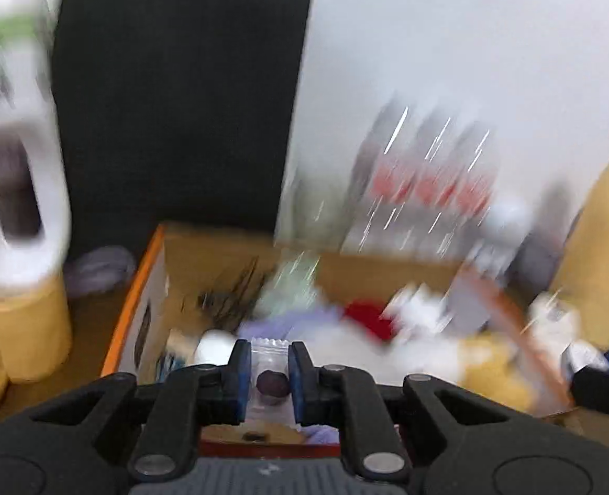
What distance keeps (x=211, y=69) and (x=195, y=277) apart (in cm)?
20.0

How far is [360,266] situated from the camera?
0.40 m

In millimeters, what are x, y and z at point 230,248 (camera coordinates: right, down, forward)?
(-70, 0, 367)

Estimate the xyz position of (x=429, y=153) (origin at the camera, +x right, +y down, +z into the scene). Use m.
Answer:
(0.159, -0.119, 0.470)

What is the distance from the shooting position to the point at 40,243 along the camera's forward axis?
0.780ft

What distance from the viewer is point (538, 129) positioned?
51.2cm

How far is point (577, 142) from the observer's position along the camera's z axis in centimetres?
53.1

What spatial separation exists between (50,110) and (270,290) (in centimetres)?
23.2

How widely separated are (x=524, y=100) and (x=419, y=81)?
183 mm

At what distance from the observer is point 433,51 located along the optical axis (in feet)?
1.46

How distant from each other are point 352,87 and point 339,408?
1.435 ft

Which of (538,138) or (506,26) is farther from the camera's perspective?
(538,138)

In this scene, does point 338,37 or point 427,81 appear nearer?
point 338,37

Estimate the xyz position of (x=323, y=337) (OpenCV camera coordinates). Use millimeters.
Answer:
(16, 69, 298)

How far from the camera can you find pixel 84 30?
0.941 feet

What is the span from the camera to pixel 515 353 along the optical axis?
30.8 cm

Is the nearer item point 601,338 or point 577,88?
point 601,338

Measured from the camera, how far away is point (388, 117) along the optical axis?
45.3 cm

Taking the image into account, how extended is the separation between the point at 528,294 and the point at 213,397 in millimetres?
607

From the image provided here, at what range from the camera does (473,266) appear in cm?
54.8

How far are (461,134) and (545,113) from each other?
0.570 feet

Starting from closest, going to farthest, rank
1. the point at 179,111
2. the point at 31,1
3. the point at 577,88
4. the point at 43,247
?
the point at 31,1, the point at 43,247, the point at 179,111, the point at 577,88

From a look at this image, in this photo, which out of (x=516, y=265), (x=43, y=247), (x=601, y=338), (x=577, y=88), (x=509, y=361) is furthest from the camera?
(x=516, y=265)
